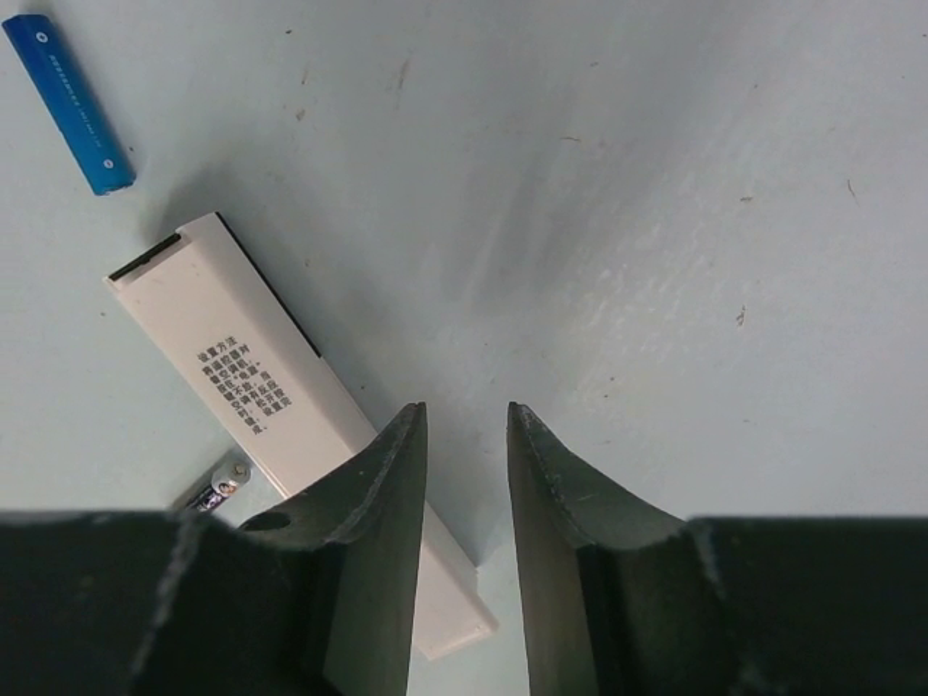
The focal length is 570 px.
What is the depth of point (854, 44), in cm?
13.0
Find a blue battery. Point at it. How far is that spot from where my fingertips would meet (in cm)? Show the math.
Where the fingertips would meet: at (465, 416), depth ~ 14.9 cm
Blue battery: at (39, 47), depth ~ 14.1 cm
Forward = object depth - fingertip depth = 14.1 - 14.9 = -0.8 cm
Right of the fingertips ~ -10.7 cm
Down from the fingertips ~ -9.3 cm
Total distance = sqrt(forward**2 + right**2 + down**2) = sqrt((-0.8)**2 + (-10.7)**2 + (-9.3)**2) = 14.2 cm
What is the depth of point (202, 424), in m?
0.191
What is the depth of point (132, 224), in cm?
16.4
